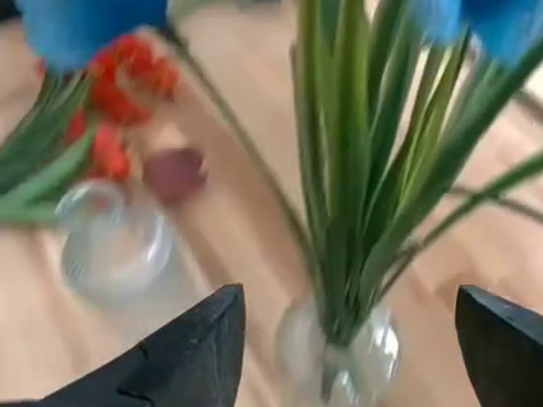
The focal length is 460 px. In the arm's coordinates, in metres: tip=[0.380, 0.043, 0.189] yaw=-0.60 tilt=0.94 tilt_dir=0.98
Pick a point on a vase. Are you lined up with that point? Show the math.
Vase: pixel (339, 379)
Going straight down, the gripper lands at: (346, 389)
Gap right in the image: about -0.004 m
Gap up in the image: about 0.004 m
Image right, in the arm's axes = (cos(yaw), sin(yaw)) = (cos(-0.60), sin(-0.60)) = (0.825, -0.565)
Image up, in the arm's axes = (-sin(yaw), cos(yaw)) = (0.565, 0.825)
Move = gap right * image right + gap up * image up = -0.004 * (0.825, -0.565) + 0.004 * (0.565, 0.825) = (-0.001, 0.006) m
Goal = tip + move = (0.380, 0.043) + (-0.001, 0.006) = (0.379, 0.049) m
Distance to move = sqrt((-0.001)^2 + 0.006^2) = 0.006 m
Lined up (within 0.02 m)? 0.006 < 0.02, so yes
